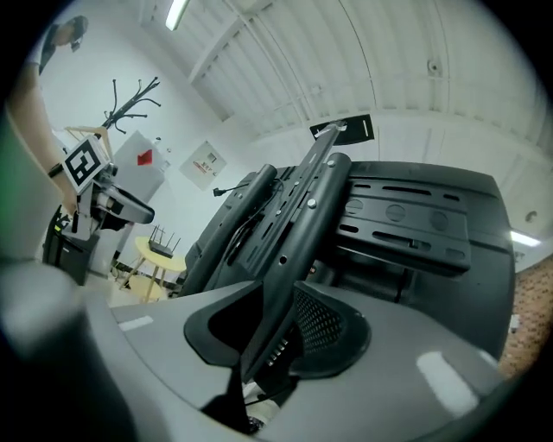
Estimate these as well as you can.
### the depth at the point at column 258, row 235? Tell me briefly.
Approximately 28.2 cm.

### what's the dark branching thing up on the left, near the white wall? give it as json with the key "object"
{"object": "coat rack"}

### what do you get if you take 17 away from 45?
45 minus 17 is 28.

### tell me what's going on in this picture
a fisheye view from a gripper shows the back of a large black panel on a mount in a white room, with a small yellow table and a person holding a device with a square black and white marker on the left.

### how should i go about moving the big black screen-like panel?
with two hands, gripping its frame

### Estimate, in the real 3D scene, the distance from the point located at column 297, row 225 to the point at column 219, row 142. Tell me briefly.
Approximately 217.8 cm.

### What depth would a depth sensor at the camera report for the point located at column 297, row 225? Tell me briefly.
Around 18.2 cm.

